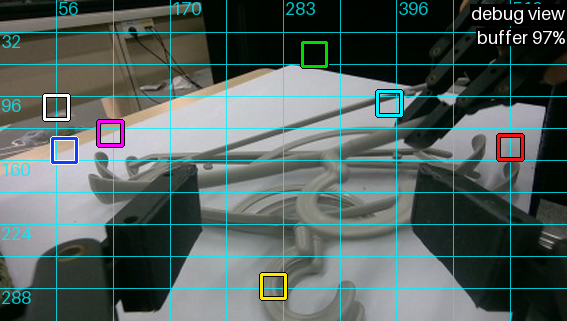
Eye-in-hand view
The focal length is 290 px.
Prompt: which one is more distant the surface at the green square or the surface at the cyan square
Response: The surface at the green square

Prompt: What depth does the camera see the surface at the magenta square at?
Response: 473 mm

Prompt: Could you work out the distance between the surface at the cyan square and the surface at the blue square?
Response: 516 mm

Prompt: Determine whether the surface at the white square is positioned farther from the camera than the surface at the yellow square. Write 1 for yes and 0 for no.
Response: 1

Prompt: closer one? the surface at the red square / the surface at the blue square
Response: The surface at the red square

